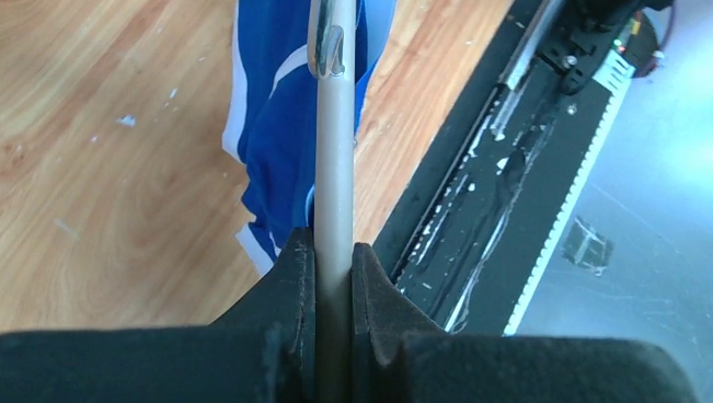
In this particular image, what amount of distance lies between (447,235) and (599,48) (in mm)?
281

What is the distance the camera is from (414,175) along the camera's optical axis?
1.461ft

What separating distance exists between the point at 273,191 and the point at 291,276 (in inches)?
3.23

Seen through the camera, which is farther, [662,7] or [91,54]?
[662,7]

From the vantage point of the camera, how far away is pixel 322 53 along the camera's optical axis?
121mm

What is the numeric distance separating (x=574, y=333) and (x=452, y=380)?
1.644 feet

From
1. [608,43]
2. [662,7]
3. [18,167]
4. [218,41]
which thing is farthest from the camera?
[608,43]

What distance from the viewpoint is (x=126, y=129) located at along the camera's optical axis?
0.362 m

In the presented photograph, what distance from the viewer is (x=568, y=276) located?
48.0 cm

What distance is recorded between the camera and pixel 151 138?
1.206 feet

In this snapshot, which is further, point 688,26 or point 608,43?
point 688,26

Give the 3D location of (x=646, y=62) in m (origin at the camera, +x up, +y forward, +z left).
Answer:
(0.160, 0.548, -0.335)

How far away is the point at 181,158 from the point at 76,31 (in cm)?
12.8

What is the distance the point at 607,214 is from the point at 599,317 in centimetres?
10.6

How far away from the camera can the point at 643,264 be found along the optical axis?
0.511 meters

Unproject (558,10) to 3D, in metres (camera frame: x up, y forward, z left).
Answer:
(0.208, 0.511, -0.218)

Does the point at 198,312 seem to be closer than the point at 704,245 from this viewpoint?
Yes

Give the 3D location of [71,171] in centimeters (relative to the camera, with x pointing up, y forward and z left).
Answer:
(2.3, 34.7, 21.5)

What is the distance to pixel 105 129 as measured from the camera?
1.173 ft

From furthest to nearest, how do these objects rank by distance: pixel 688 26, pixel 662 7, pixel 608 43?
pixel 688 26 → pixel 608 43 → pixel 662 7

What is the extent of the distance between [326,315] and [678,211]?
562 millimetres

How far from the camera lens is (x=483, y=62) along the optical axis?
48.3 centimetres

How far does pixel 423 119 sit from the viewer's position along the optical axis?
448 millimetres
